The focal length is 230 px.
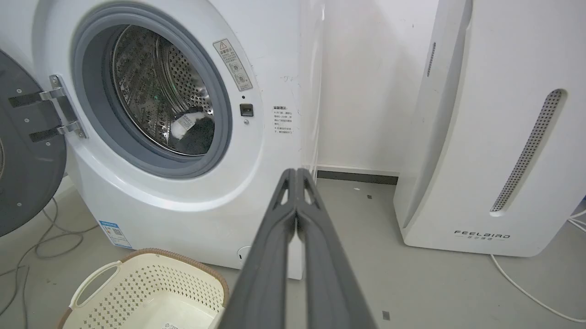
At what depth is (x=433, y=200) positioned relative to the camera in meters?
0.57

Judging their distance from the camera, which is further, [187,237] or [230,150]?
[187,237]

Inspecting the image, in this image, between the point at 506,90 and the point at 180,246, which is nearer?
the point at 506,90

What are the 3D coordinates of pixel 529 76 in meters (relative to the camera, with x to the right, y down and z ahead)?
(0.439, -0.160, 0.394)

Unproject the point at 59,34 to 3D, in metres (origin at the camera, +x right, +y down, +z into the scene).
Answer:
(-0.430, -0.238, 0.390)

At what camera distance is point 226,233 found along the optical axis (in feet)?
1.79

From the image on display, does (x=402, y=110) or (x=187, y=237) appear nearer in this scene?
(x=187, y=237)

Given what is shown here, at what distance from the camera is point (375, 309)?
0.54 metres

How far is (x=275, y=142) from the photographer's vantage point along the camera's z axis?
0.39 metres

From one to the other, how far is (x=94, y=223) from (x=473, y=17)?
1.27 meters

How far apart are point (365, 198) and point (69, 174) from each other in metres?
0.94

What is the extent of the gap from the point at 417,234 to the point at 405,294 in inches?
6.82

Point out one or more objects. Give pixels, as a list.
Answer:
- white cable (526, 293)

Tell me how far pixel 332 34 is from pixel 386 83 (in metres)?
0.25

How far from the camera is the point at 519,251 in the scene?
614mm

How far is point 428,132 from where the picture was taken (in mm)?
542

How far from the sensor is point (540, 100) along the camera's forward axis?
406mm

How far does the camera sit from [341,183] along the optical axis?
3.309 feet
